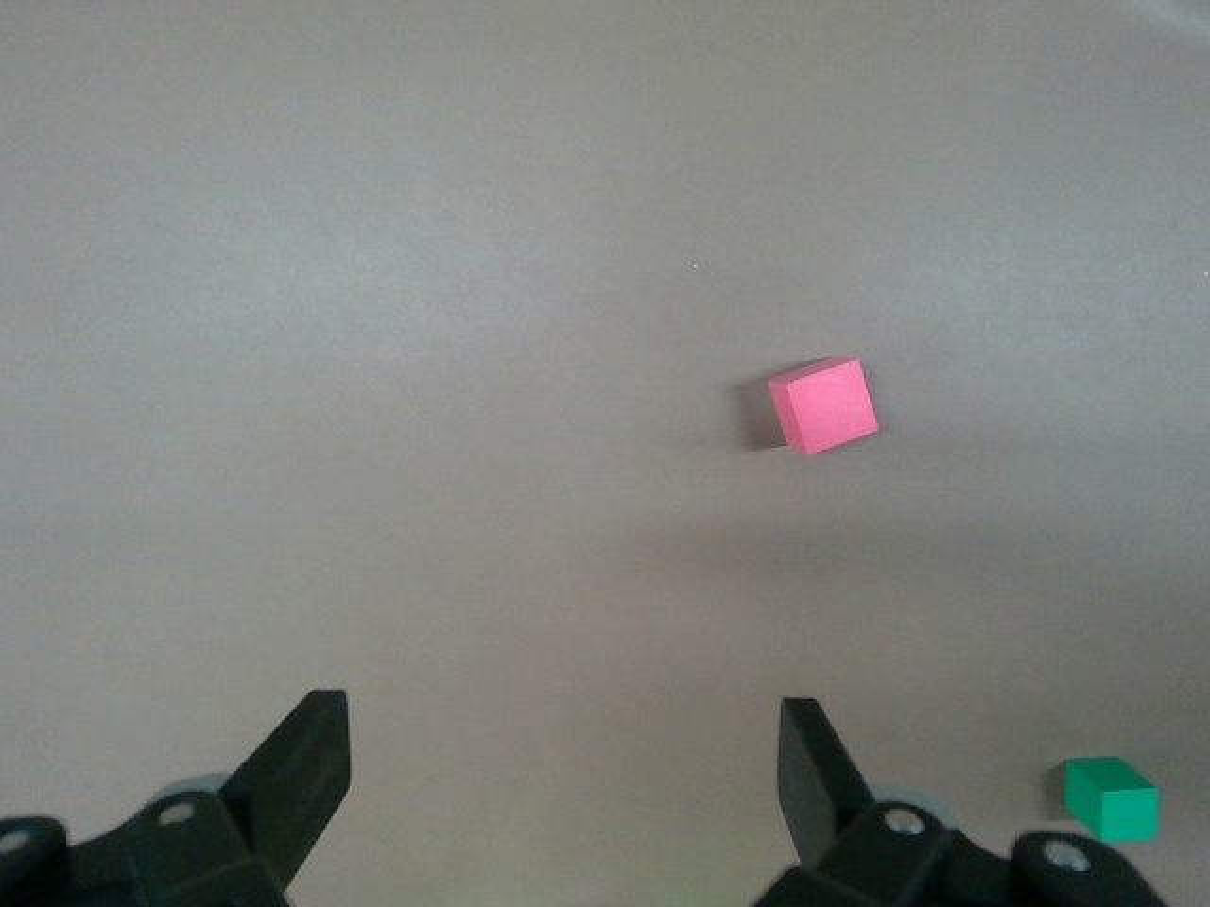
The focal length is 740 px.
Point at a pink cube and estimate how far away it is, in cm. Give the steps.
Location: (821, 397)
Opposite edges: (811, 365), (837, 444)
Apparent size = √((837 − 811)² + (444 − 365)²) = 83 px
Real size ≈ 6.5 cm
Distance = focal length × real size ÷ apparent size = 740 × 6.5 ÷ 83 = 58.0 cm
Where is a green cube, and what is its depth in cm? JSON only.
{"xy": [1110, 798], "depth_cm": 63.5}
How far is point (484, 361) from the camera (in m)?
0.616
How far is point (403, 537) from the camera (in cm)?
63.8
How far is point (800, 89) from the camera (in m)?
0.588
